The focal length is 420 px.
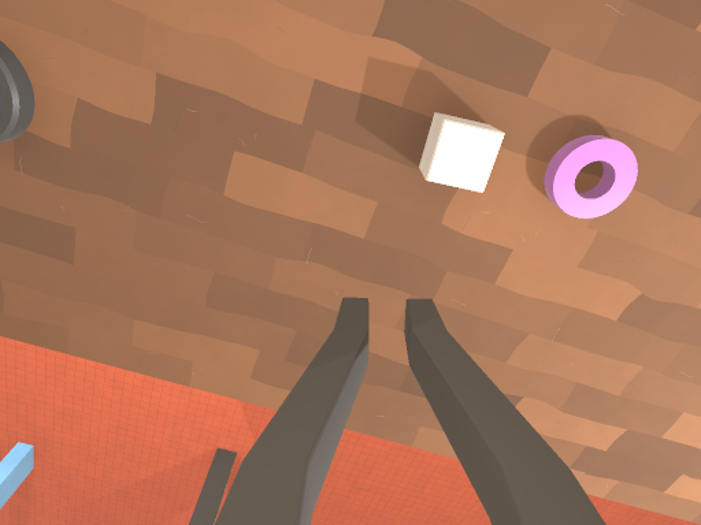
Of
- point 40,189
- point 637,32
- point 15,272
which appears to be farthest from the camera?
point 15,272

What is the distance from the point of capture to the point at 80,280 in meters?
0.419

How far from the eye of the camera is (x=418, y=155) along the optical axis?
356mm

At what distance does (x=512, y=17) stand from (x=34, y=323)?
53.4cm

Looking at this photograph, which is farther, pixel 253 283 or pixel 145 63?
pixel 253 283

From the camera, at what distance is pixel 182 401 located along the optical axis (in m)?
1.407

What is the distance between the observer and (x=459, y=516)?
5.344 ft

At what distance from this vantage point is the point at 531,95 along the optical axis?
0.333m

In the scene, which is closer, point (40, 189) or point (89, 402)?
point (40, 189)

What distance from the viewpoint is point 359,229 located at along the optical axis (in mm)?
387

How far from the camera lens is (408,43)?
0.319 metres

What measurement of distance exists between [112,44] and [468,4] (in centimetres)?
27.3

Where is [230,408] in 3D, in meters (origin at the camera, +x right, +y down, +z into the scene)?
(-0.405, 0.492, 1.415)

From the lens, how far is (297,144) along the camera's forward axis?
1.164 ft

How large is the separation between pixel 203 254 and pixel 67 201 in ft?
0.420

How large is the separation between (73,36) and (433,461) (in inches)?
61.41

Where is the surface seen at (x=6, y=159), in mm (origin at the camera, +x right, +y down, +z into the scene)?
(-302, -91, 367)
